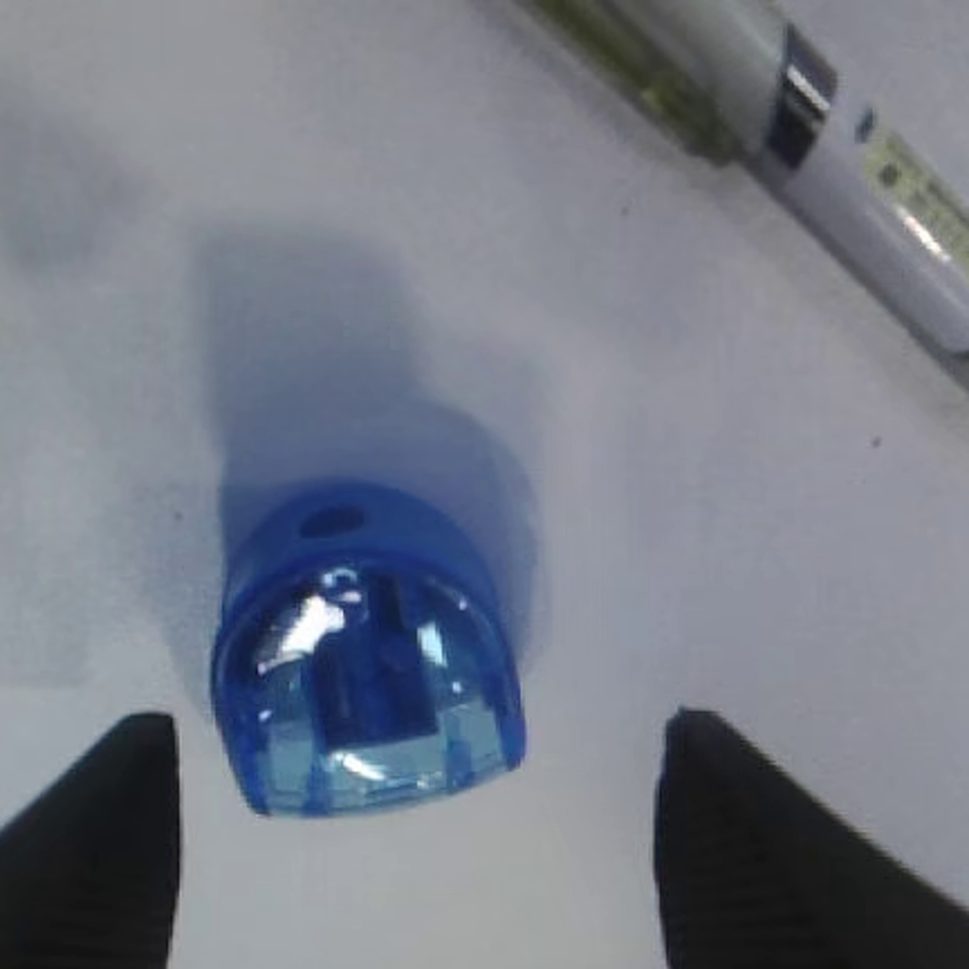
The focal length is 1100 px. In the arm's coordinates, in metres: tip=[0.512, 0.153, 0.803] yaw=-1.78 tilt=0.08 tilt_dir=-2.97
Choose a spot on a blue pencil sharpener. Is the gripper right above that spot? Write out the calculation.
Blue pencil sharpener: at (366, 676)
Going straight down, the gripper lands at: (419, 732)
Gap right in the picture ≈ -0.006 m
Gap up in the picture ≈ 0.008 m
Picture right, in the arm's axes = (cos(yaw), sin(yaw)) = (cos(-1.78), sin(-1.78)) = (-0.208, -0.978)
Picture up, in the arm's axes = (-sin(yaw), cos(yaw)) = (0.978, -0.208)
Move = gap right · picture right + gap up · picture up = -0.006 · (-0.208, -0.978) + 0.008 · (0.978, -0.208) = (0.009, 0.004) m
New position = tip + move = (0.512, 0.153) + (0.009, 0.004) = (0.521, 0.157) m
Distance to move = √(0.009² + 0.004²) = 0.010 m
Lined up (within 0.02 m)? 0.010 < 0.02, so yes
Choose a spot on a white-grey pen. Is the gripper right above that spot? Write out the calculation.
White-grey pen: at (907, 216)
Going straight down, the gripper lands at: (419, 732)
Gap right in the picture ≈ 0.050 m
Gap up in the picture ≈ 0.058 m
Picture right, in the arm's axes = (cos(yaw), sin(yaw)) = (cos(-1.78), sin(-1.78)) = (-0.208, -0.978)
Picture up, in the arm's axes = (-sin(yaw), cos(yaw)) = (0.978, -0.208)
Move = gap right · picture right + gap up · picture up = 0.050 · (-0.208, -0.978) + 0.058 · (0.978, -0.208) = (0.046, -0.061) m
New position = tip + move = (0.512, 0.153) + (0.046, -0.061) = (0.558, 0.092) m
Distance to move = √(0.046² + (-0.061)²) = 0.076 m
Lined up (within 0.02 m)? 0.076 ≥ 0.02, so no
